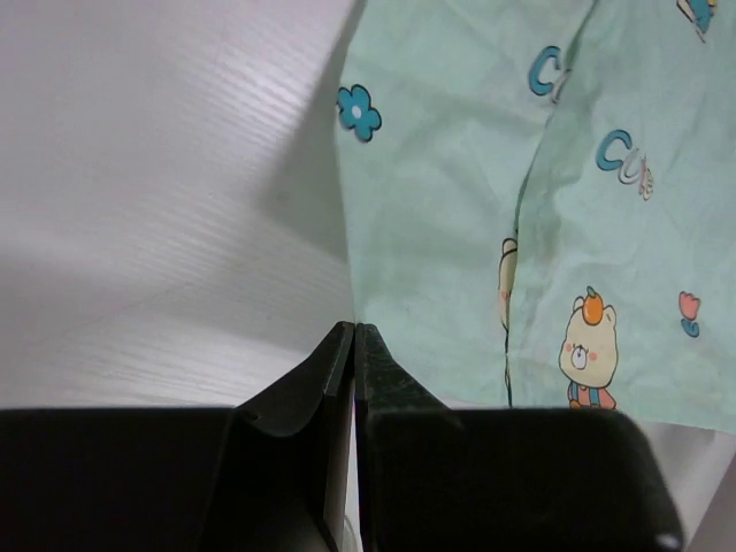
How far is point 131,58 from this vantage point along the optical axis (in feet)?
0.516

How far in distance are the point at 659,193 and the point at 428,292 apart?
0.227 metres

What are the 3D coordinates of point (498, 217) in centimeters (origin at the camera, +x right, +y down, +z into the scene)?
(7.5, -3.8, 26.5)

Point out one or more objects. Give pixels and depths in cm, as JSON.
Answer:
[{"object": "placemat", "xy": [483, 196], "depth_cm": 25.7}]

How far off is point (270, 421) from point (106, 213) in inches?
5.31

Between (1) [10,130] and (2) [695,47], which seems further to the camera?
(2) [695,47]

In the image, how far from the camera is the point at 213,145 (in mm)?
179

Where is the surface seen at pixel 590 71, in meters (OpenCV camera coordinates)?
(0.137, -0.132, 0.279)

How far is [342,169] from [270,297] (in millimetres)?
68

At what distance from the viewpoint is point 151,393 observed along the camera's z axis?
193 mm

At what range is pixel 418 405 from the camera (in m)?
0.080

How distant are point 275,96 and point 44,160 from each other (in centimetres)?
8.7

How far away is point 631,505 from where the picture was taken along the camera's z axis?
30 millimetres

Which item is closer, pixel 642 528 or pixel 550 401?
pixel 642 528

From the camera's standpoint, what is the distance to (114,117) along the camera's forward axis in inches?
6.27

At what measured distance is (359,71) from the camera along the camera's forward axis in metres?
0.204

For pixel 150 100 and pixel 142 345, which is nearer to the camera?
pixel 150 100

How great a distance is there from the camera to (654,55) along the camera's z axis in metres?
0.306
